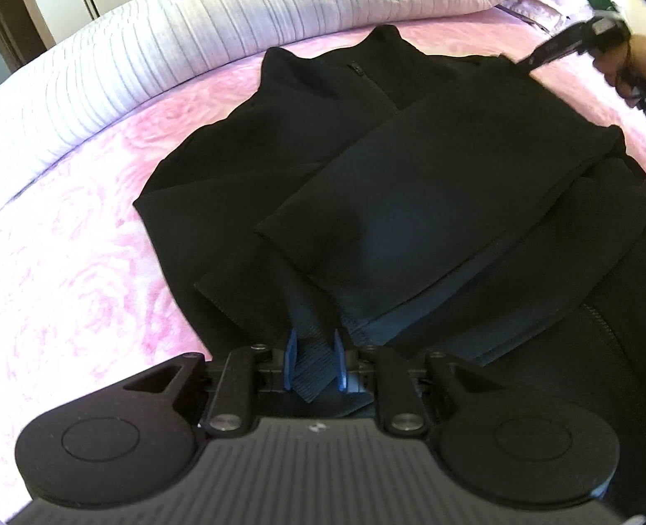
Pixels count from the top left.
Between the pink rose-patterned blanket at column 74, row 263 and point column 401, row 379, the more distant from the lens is the pink rose-patterned blanket at column 74, row 263.
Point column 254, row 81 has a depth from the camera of 33 centimeters.
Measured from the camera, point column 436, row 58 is 32 centimeters away.
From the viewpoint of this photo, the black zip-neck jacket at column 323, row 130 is 25 centimeters away.
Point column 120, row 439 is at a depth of 5 centimeters.
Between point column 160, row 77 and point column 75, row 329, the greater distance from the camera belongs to point column 160, row 77.
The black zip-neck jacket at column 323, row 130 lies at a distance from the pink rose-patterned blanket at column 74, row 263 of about 26 centimeters.
